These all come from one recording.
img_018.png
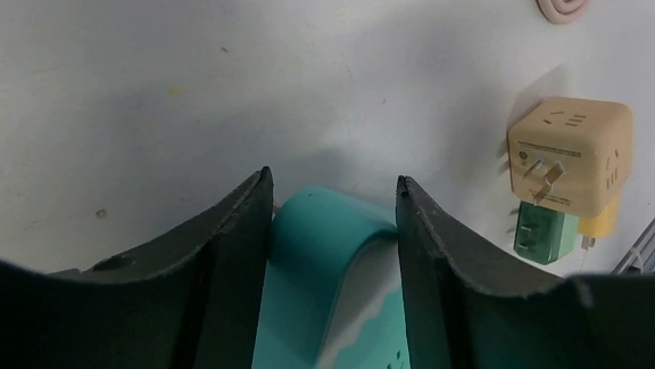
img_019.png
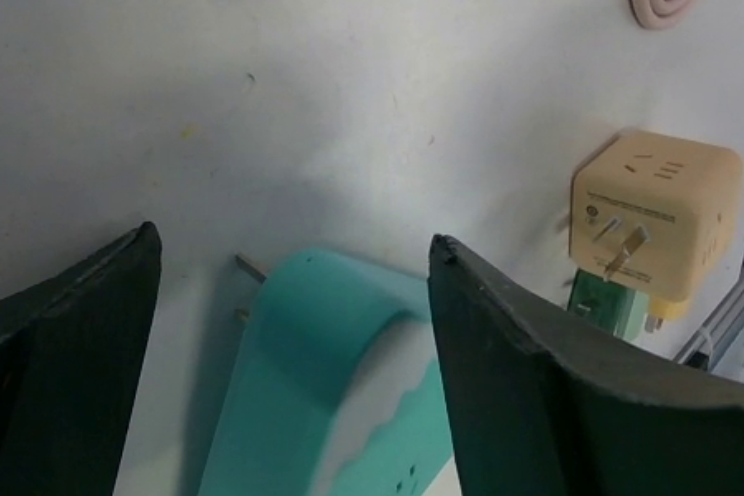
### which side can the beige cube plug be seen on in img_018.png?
Right.

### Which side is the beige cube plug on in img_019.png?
Right.

